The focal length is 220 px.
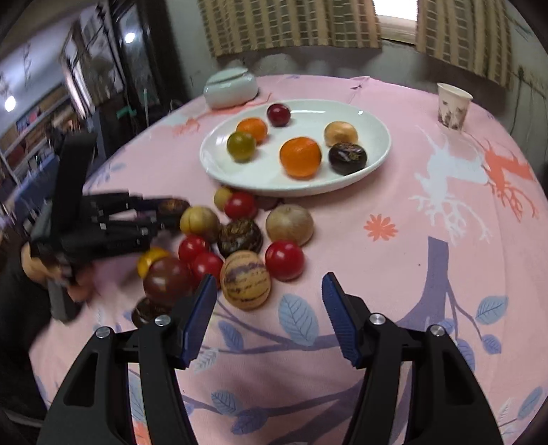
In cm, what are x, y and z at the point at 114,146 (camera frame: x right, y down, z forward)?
(-141.6, -68.0, 145.9)

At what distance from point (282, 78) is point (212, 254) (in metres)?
0.609

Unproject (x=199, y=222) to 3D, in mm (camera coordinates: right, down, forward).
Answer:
(-66, 0, 185)

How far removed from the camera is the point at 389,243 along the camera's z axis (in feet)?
0.574

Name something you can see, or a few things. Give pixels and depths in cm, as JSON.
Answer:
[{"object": "striped pale melon-like fruit", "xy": [245, 285], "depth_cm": 13.9}]

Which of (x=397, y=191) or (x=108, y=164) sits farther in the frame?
(x=108, y=164)

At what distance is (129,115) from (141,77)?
1.116 ft

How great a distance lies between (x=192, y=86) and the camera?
1.283 meters

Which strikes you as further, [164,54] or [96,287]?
[164,54]

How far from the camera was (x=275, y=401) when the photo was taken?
0.109 meters

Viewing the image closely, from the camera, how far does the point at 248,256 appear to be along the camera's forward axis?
0.492 feet

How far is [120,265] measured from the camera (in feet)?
0.682

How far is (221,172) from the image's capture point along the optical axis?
25.9 cm

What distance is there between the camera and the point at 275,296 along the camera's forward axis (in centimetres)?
16.4

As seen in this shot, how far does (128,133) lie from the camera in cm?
148.7

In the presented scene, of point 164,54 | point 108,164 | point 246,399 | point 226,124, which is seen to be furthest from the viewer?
point 164,54

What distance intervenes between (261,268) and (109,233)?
13.0cm

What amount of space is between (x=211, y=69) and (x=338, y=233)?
57.08 inches
